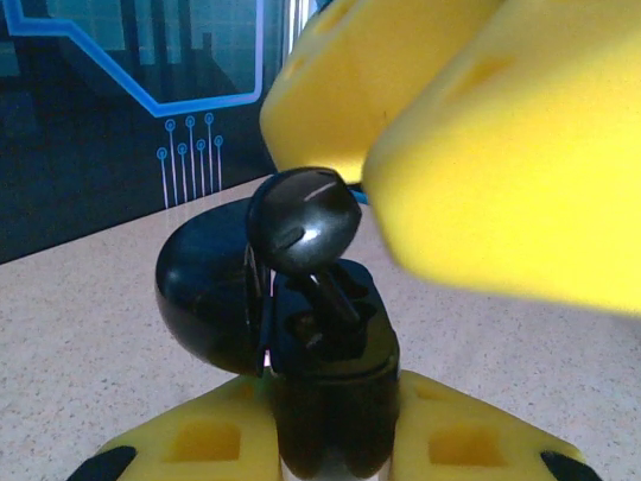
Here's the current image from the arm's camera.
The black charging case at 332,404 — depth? 6.6 cm or so.
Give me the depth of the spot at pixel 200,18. 65.5 cm or so.
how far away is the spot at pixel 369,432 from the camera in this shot Roughly 6.9 cm from the viewpoint.
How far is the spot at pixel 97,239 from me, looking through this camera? I'd say 60.6 cm.
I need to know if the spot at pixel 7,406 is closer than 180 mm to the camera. no
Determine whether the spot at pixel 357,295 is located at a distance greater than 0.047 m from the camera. yes
